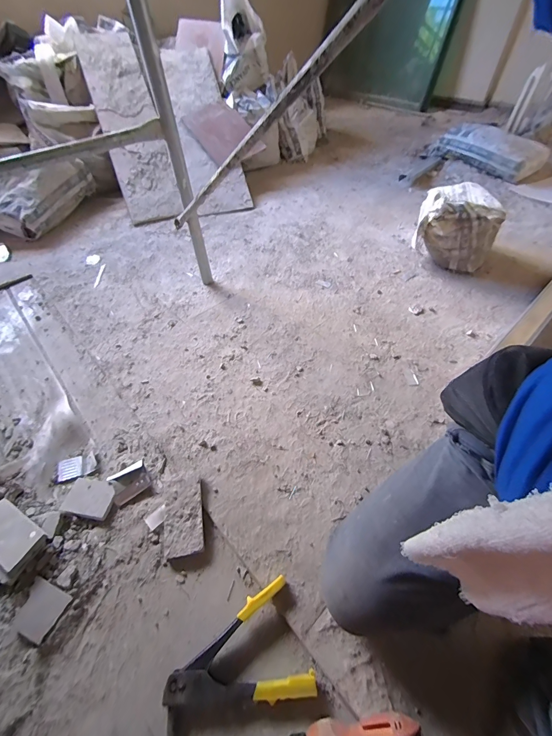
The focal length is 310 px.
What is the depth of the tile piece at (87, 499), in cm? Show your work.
Opposite edges: (65, 496), (112, 507)
True span ~ 10.8 cm
Span in pixels = sqrt((112 - 65)**2 + (507 - 496)**2) = 48 px
Depth = focal length * true span / span in pixels = 310 * 10.8 / 48 = 69.8 cm
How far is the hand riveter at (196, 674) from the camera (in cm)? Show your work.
Opposite edges: (163, 691), (318, 691)
True span ~ 25.5 cm
Span in pixels = 318 - 163 = 155 px
Depth = focal length * true span / span in pixels = 310 * 25.5 / 155 = 51.0 cm
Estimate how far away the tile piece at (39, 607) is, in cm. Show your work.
Opposite edges: (56, 585), (23, 638)
True span ~ 11.4 cm
Span in pixels = sqrt((56 - 23)**2 + (638 - 585)**2) = 62 px
Depth = focal length * true span / span in pixels = 310 * 11.4 / 62 = 57.0 cm
